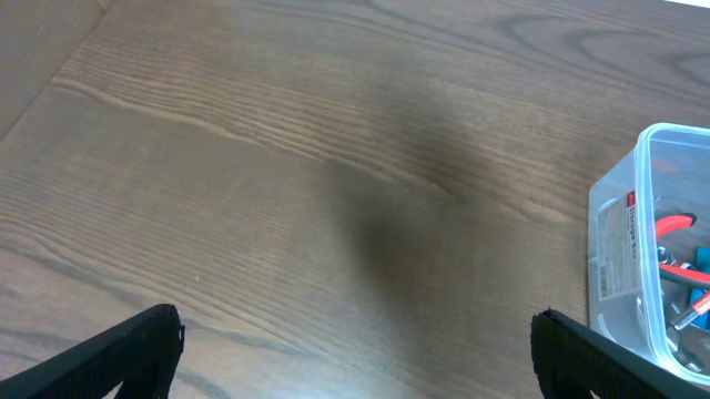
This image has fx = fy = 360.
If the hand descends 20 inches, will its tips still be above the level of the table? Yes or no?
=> no
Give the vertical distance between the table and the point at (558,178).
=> 0.0 inches
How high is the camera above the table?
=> 13.4 inches
